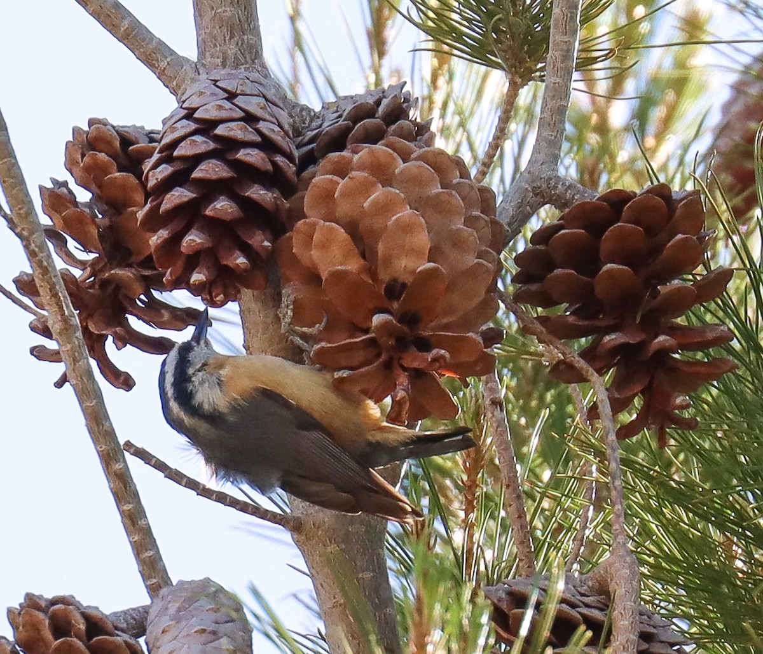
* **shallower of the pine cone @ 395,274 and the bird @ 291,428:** the pine cone
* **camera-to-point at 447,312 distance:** 18.9 inches
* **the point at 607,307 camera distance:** 20.2 inches
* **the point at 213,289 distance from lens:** 19.5 inches
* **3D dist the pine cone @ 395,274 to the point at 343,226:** 1.0 inches
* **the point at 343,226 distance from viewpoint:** 19.0 inches
